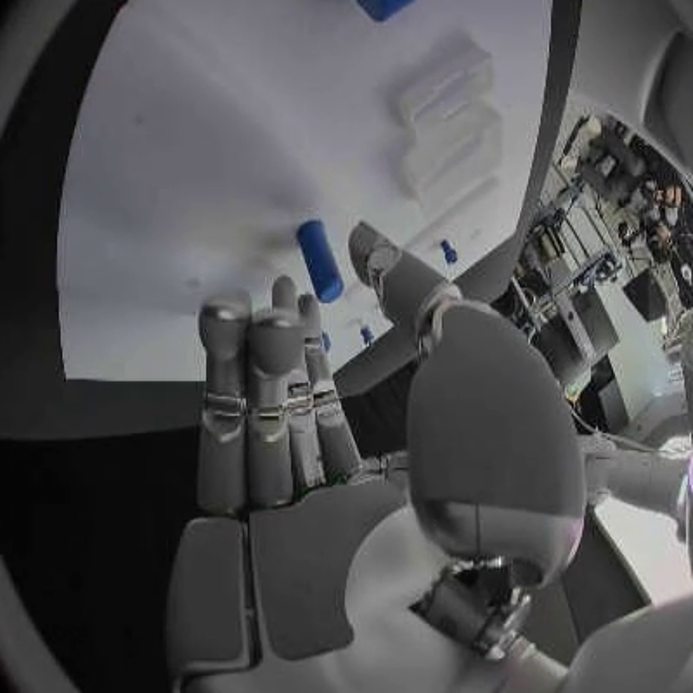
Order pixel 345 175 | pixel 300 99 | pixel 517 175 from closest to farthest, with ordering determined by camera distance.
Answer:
pixel 300 99 < pixel 345 175 < pixel 517 175

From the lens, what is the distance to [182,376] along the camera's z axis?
211 millimetres

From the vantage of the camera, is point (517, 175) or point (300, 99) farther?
point (517, 175)

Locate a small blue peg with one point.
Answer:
(317,255)

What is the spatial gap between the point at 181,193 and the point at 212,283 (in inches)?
2.36

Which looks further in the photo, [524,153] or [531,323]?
[531,323]

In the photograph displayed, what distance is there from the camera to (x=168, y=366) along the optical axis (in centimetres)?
18.5

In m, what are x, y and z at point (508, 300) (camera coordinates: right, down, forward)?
(1.009, -0.233, 1.218)

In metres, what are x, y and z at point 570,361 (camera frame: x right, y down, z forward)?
(1.262, 0.069, 0.925)

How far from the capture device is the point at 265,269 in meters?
0.156

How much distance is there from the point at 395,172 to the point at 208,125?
10.9 cm

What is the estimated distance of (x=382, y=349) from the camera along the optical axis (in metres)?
0.476

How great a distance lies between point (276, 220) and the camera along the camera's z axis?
128 mm

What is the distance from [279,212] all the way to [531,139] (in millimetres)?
212

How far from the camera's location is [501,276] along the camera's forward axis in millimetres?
440

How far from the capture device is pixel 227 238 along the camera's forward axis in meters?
0.120

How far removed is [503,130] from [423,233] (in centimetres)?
10.0

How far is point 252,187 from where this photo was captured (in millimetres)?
104
